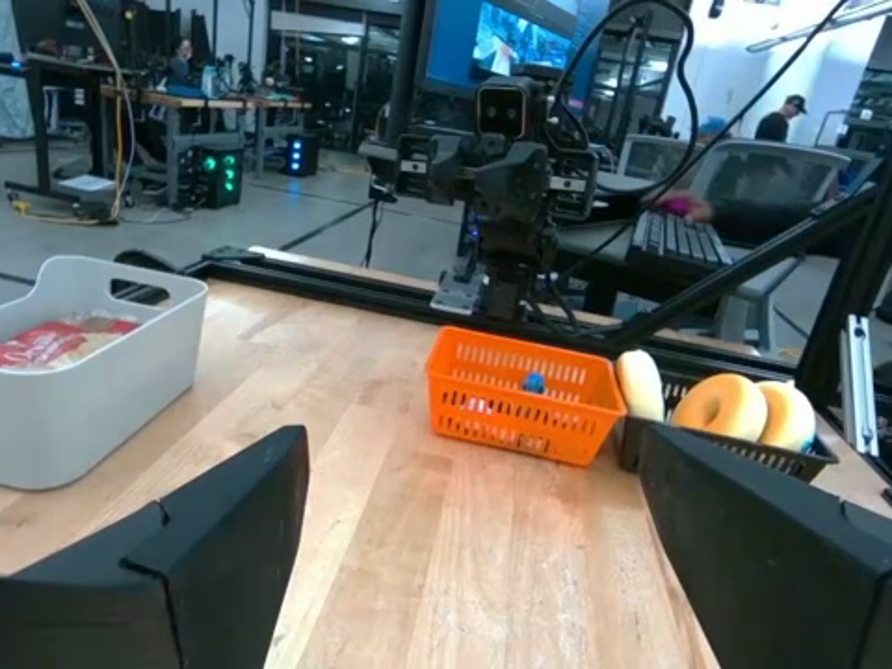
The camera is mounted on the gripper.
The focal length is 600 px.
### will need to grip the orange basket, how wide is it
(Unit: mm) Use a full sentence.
The orange basket is roughly 142 millimeters across.

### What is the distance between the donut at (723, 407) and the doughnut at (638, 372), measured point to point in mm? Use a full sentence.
The donut at (723, 407) and the doughnut at (638, 372) sit about 75 millimeters from each other.

